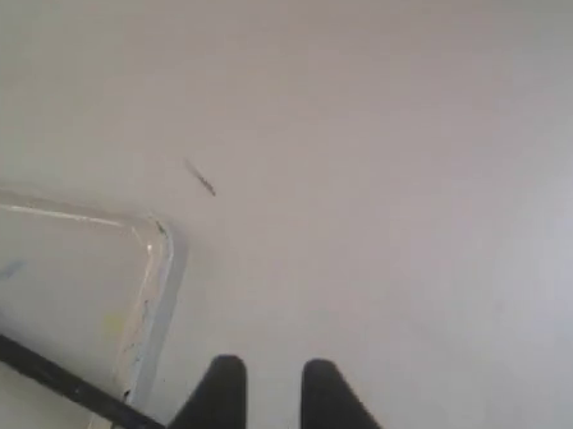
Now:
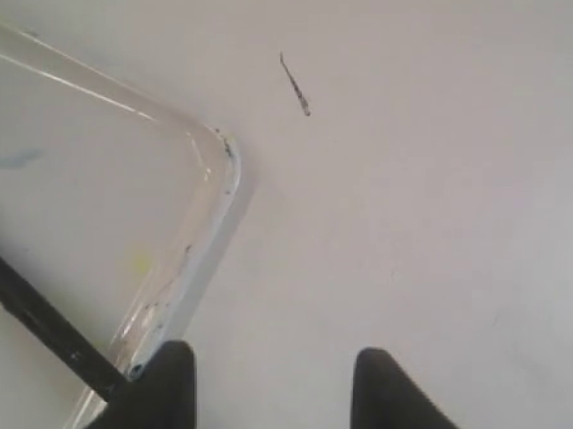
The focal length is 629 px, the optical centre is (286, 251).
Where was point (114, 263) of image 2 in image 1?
[94, 325]
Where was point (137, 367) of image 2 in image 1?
[127, 392]
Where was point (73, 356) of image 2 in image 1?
[77, 391]
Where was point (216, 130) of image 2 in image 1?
[149, 217]
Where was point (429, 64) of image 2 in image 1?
[290, 140]
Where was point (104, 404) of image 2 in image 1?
[107, 425]
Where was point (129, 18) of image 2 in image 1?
[69, 158]
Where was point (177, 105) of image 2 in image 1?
[116, 207]
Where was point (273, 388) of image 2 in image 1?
hidden
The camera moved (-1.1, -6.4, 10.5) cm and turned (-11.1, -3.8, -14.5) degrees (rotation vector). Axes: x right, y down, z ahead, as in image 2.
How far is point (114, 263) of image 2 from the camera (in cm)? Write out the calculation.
Same point in image 1: (94, 325)
Lens distortion: small
Without the rotation = (94, 325) rotated by (11.1, 3.8, 14.5) degrees = (141, 159)
Parallax in y = 159 − 263 = -104 px
Pixels from centre = 159 − 251 = -92 px
Depth = (focal length × move down − pixels from centre × move ahead) / parallax = (629 × (-6.4) − (-92) × 10.5) / (-104) = (-4025.6 − (-966)) / (-104) = -3059.6 / (-104) = 29.4 cm
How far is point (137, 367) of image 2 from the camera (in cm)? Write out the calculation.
Same point in image 1: (127, 392)
Lens distortion: small
Without the rotation = (127, 392) rotated by (11.1, 3.8, 14.5) degrees = (159, 231)
Parallax in y = 231 − 367 = -136 px
Pixels from centre = 231 − 251 = -20 px
Depth = (focal length × move down − pixels from centre × move ahead) / parallax = (629 × (-6.4) − (-20) × 10.5) / (-136) = (-4025.6 − (-210)) / (-136) = -3815.6 / (-136) = 28.1 cm
